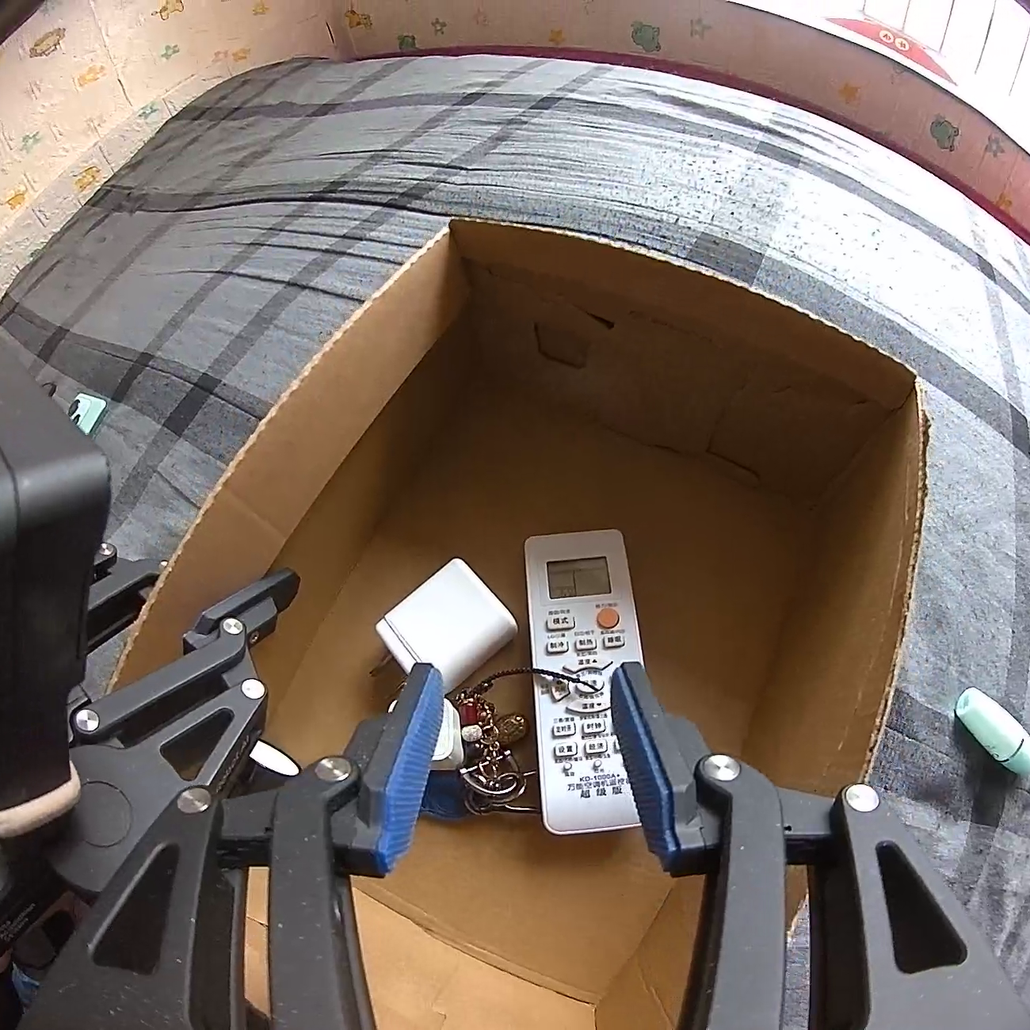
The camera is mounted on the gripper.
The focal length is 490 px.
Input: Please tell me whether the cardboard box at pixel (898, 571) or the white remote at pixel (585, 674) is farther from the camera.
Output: white remote
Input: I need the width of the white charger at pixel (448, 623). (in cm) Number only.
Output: 5.0
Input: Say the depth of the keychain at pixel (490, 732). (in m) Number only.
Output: 0.200
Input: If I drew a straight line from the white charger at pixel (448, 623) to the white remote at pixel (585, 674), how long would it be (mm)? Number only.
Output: 61
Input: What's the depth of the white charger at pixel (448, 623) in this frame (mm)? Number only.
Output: 203
